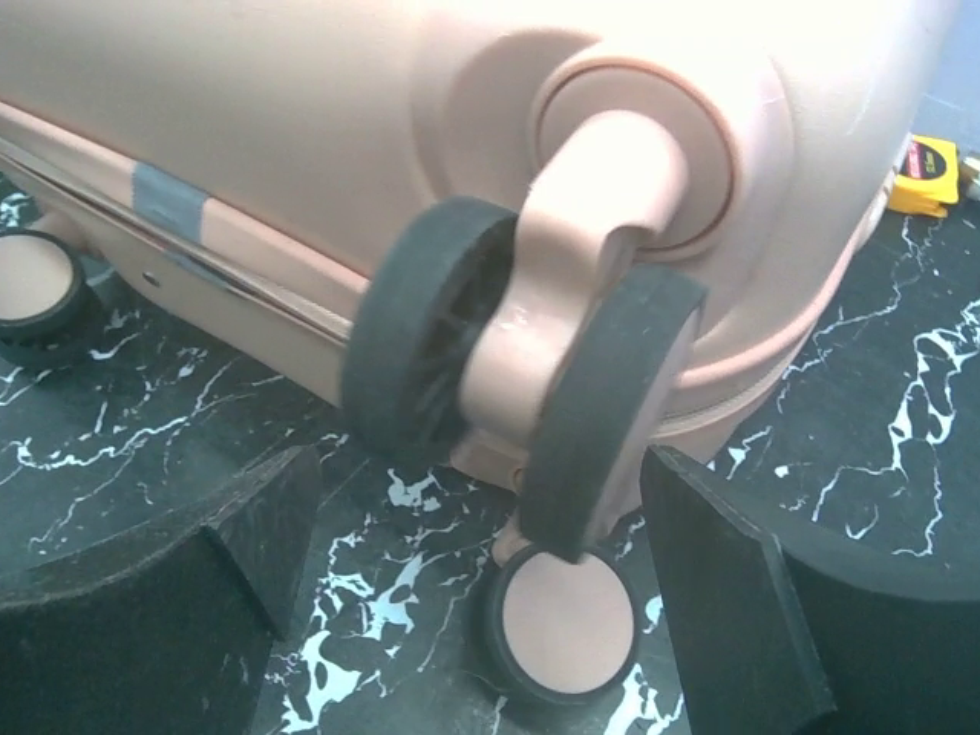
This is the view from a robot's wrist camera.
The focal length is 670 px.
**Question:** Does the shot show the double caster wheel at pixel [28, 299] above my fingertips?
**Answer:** Yep.

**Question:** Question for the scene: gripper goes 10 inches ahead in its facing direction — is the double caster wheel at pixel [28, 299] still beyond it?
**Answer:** Nope.

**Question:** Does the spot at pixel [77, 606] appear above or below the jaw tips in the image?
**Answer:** Below.

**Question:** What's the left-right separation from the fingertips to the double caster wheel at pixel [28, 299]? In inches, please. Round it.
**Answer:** Left 8 inches.

